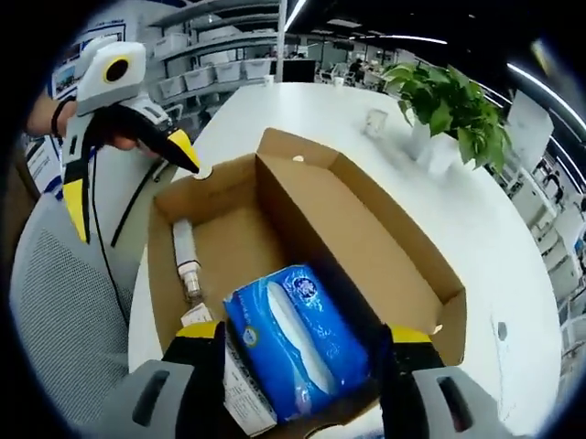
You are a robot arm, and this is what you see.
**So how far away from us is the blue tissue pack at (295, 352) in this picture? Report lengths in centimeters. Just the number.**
12.8

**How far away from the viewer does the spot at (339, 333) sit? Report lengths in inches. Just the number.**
5.6

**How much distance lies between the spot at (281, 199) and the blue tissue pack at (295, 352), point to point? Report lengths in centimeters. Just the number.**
15.6

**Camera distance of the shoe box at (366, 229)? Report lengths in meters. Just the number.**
0.231

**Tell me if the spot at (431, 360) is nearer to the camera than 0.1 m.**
yes

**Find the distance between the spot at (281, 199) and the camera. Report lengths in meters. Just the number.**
0.215

